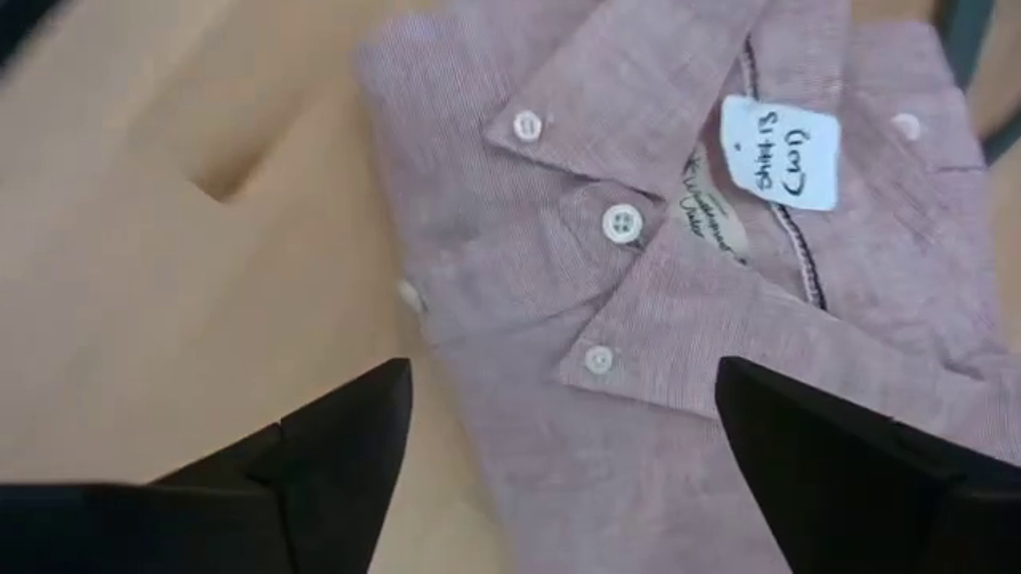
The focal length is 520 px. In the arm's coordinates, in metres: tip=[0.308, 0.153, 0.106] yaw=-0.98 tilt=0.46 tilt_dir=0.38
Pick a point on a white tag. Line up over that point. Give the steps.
White tag: pixel (780, 152)
Spot straight below the gripper: (525, 362)
Gap right in the picture: about 0.089 m
Gap up in the picture: about 0.074 m
Picture right, in the arm's axes = (cos(yaw), sin(yaw)) = (cos(-0.98), sin(-0.98)) = (0.557, -0.830)
Picture up, in the arm's axes = (-sin(yaw), cos(yaw)) = (0.830, 0.557)
Move = gap right * picture right + gap up * picture up = 0.089 * (0.557, -0.830) + 0.074 * (0.830, 0.557) = (0.111, -0.033) m
Goal = tip + move = (0.308, 0.153) + (0.111, -0.033) = (0.419, 0.120) m
Distance to move = sqrt(0.111^2 + (-0.033)^2) = 0.116 m
Lined up to begin with (within 0.02 m)? 0.116 >= 0.02, so no
